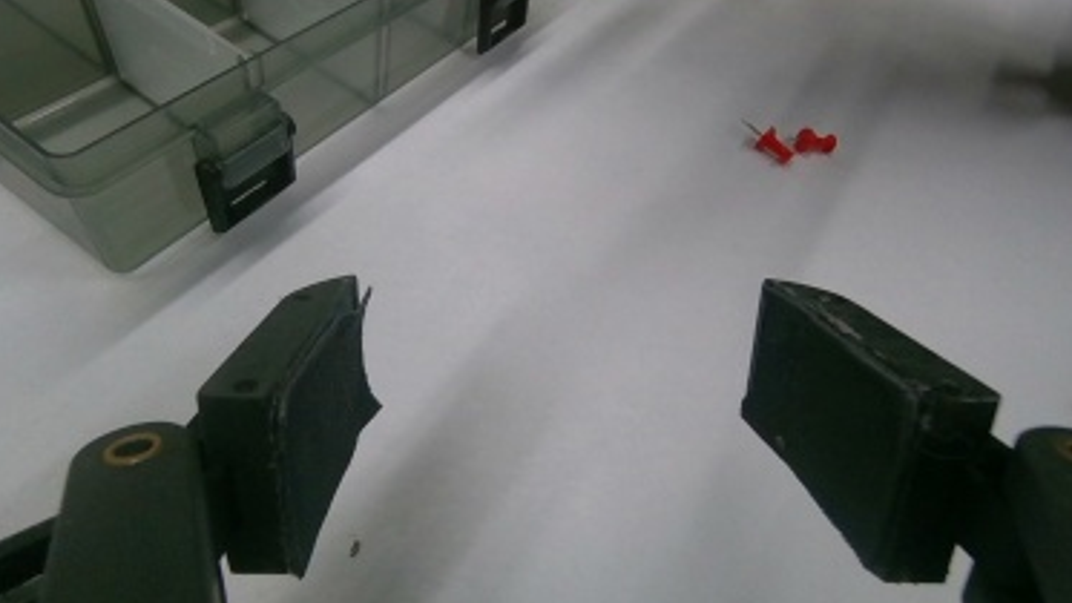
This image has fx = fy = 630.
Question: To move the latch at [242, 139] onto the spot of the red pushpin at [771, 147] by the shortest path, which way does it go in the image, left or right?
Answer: right

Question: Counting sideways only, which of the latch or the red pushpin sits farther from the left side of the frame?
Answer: the red pushpin

